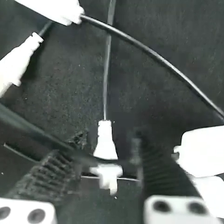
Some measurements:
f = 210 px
Q: Camera distance of the slim plug at 14,63 in cm? Answer in JSON.
A: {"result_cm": 15.2}
Q: How much distance separates the camera from point 123,81 in cm? Answer in JSON.
A: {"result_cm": 16.3}
Q: I want to know how far point 35,117 is from the camera. Give it in cm. Answer in JSON.
A: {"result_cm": 17.2}
Q: Quick one: depth of point 98,32 in cm? Answer in JSON.
A: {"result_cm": 15.5}
Q: Let me know the depth of point 195,16. Give it in cm. Answer in JSON.
A: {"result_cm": 15.1}
Q: Determine whether point 60,126 is located at a distance greater than 9 centimeters from the camera. Answer in JSON.
A: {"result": true}
Q: what is distance of point 181,11 to the camera
Give it in cm. Answer in JSON.
A: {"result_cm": 15.0}
